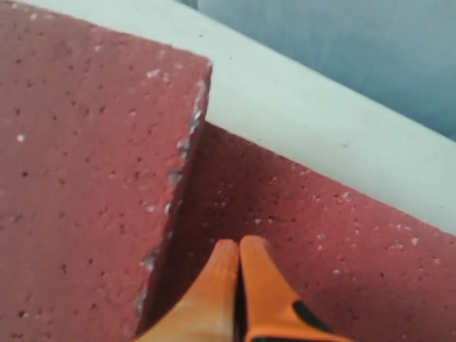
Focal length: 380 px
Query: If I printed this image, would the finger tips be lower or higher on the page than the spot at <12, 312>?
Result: In the image, the finger tips appear higher than the spot at <12, 312>.
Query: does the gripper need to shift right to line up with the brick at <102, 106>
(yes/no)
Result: No
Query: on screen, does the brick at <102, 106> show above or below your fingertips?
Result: In the image, the brick at <102, 106> is above the fingertips.
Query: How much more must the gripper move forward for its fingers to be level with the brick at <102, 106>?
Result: About 14mm along the axis.
